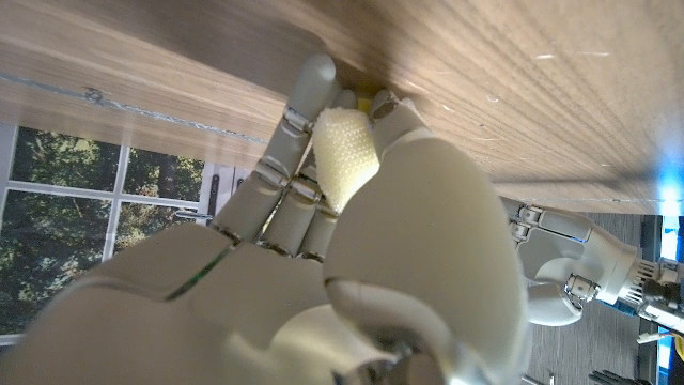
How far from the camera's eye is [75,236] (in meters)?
0.762

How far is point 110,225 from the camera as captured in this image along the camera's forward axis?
2.574 feet

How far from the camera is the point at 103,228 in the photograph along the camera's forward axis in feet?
2.560

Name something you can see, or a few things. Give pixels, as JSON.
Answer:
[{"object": "sponge", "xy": [344, 159]}]
